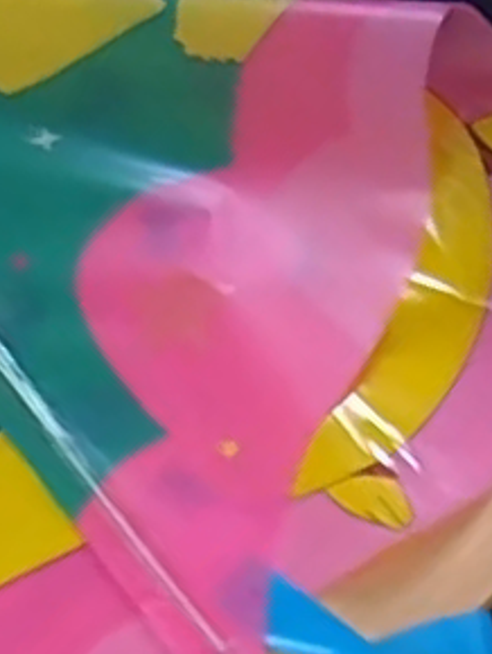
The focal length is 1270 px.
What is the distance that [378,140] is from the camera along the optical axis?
55.4 cm

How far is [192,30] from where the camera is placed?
22.52 inches

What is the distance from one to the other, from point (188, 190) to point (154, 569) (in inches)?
6.60

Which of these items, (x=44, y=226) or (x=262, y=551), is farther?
(x=44, y=226)

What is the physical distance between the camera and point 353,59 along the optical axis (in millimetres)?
556

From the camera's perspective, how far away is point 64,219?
56.2cm

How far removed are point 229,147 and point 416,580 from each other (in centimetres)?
20.7

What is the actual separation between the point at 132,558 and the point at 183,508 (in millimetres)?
27

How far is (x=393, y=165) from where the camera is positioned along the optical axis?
1.812ft

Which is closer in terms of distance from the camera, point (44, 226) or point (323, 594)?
point (323, 594)

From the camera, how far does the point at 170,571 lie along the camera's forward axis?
19.36 inches

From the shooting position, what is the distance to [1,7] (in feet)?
1.977

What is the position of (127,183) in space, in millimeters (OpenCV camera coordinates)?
(-52, -64, 567)

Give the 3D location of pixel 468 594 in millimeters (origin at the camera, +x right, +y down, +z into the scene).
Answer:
(85, 102, 486)

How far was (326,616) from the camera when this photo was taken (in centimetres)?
47.9

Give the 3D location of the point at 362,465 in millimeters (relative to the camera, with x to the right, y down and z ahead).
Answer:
(46, 54, 500)

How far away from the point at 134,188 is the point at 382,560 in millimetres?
198

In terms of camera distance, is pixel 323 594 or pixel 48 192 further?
pixel 48 192

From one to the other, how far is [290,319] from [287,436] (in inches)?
2.02

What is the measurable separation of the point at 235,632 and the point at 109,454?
8.8 cm

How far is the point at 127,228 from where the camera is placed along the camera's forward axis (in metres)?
0.560
